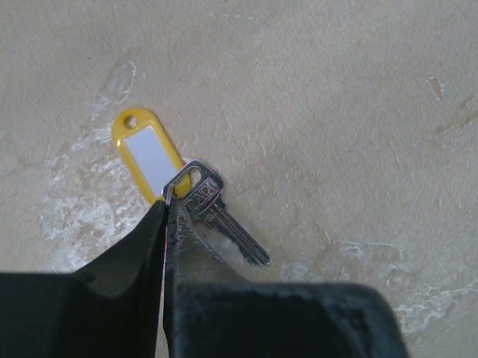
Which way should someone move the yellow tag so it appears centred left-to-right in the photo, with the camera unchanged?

Right

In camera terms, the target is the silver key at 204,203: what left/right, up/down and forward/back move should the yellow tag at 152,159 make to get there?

Right by 2 centimeters, then down by 2 centimeters, then back by 1 centimeter

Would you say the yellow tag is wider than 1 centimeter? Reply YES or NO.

YES

